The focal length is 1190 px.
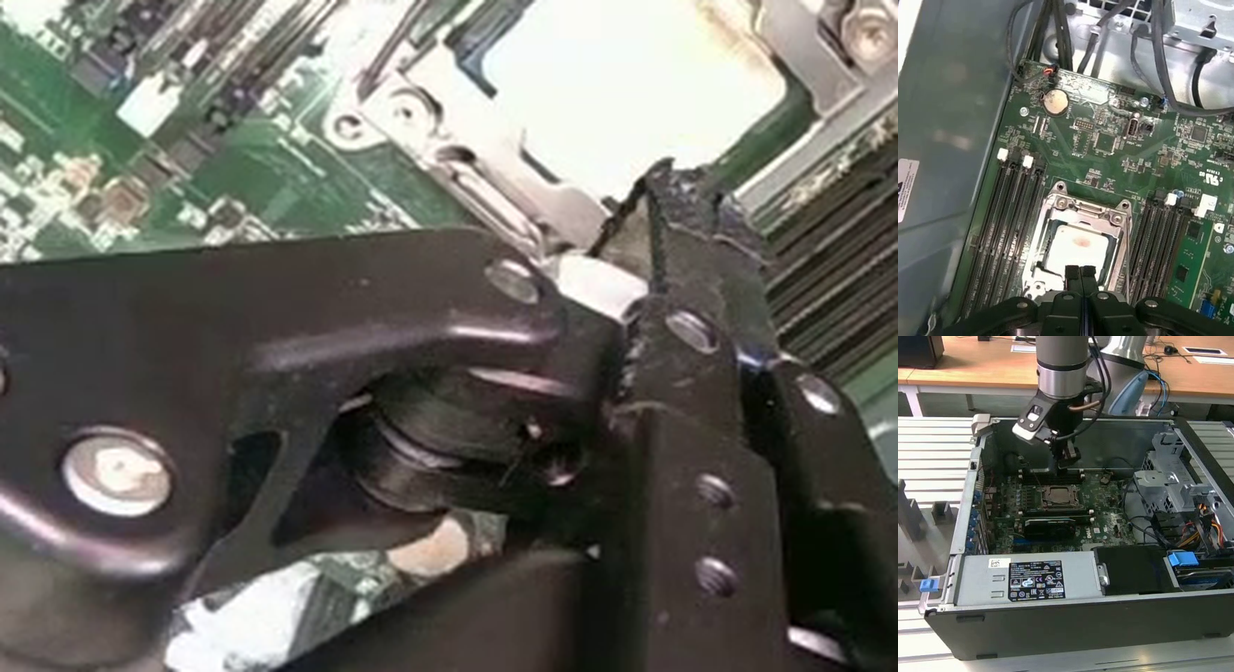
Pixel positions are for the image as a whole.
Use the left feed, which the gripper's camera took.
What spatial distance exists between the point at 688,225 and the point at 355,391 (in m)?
0.07

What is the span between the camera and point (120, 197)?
23.9 centimetres

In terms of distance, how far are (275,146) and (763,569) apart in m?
0.17

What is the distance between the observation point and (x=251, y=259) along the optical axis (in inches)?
3.84

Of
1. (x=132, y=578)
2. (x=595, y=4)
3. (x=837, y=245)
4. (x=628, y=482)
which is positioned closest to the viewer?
(x=132, y=578)

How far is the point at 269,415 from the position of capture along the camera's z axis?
0.297 feet

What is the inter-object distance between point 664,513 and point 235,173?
166 millimetres

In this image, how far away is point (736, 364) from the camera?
0.392ft

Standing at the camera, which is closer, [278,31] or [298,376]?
[298,376]

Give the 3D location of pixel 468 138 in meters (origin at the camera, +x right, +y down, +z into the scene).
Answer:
(0.004, -0.036, 0.216)

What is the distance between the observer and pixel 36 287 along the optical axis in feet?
0.28

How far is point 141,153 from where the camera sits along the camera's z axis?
234 millimetres

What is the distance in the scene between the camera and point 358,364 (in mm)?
96

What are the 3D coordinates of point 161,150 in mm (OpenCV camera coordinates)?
(-54, -36, 233)

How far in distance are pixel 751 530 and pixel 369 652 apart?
3.1 centimetres

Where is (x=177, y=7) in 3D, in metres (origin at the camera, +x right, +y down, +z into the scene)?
(-0.047, -0.057, 0.212)

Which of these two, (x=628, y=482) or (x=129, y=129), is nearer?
(x=628, y=482)

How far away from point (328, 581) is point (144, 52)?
5.98 inches

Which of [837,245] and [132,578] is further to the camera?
[837,245]

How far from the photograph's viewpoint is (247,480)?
95 mm

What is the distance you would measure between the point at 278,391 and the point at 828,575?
47mm

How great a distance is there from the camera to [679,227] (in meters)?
0.15

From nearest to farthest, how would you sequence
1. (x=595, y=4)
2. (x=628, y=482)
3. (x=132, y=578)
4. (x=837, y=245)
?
(x=132, y=578) → (x=628, y=482) → (x=595, y=4) → (x=837, y=245)
